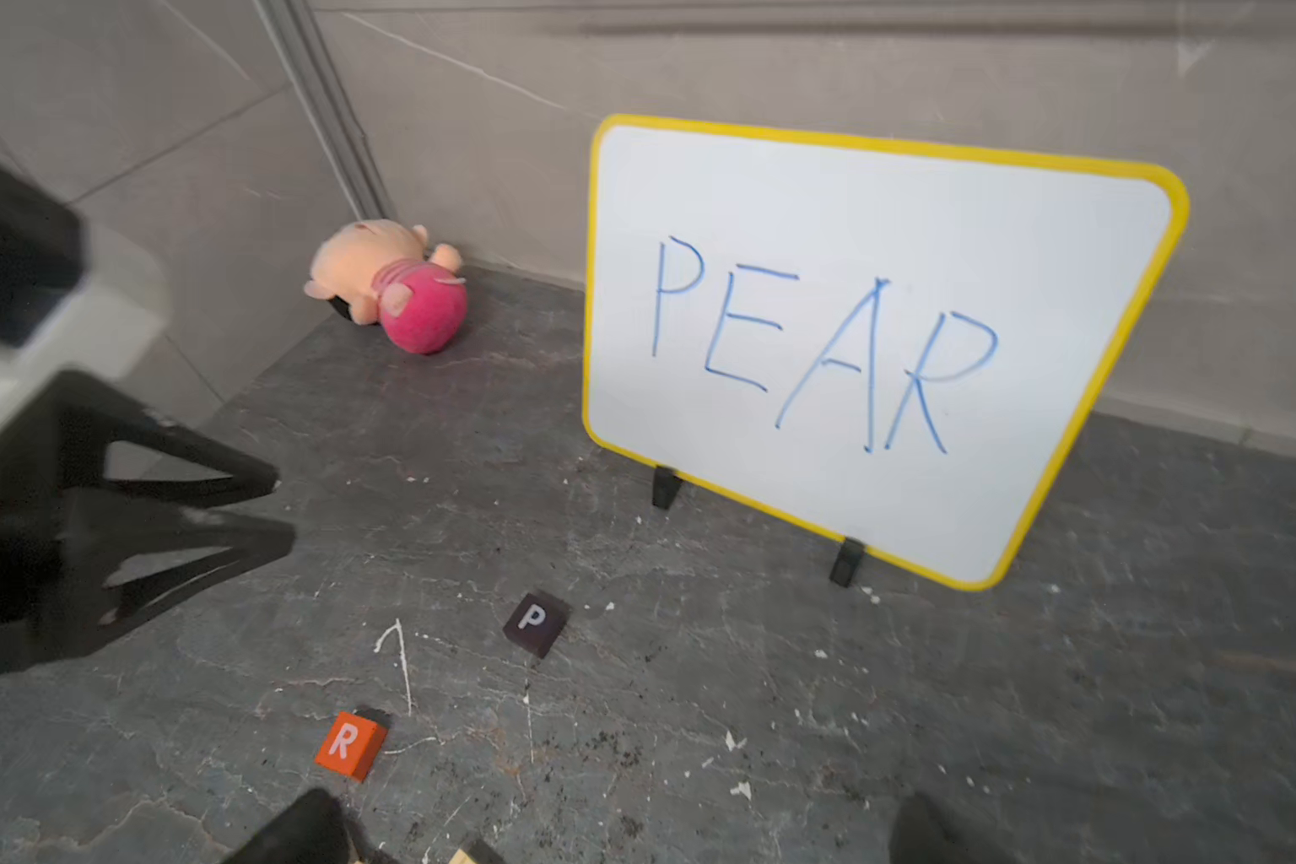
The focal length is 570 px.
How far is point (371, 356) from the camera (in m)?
0.596
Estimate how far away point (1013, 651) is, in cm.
33.5
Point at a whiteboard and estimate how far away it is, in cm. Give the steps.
Location: (863, 310)
Edges: (586, 331), (1103, 381)
Apparent size = sqrt((1103 - 586)^2 + (381 - 331)^2) = 519 px
Actual size ≈ 30.2 cm
Distance from the camera = focal length * actual size / apparent size = 570 * 30.2 / 519 = 33.2 cm
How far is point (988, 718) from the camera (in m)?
0.317
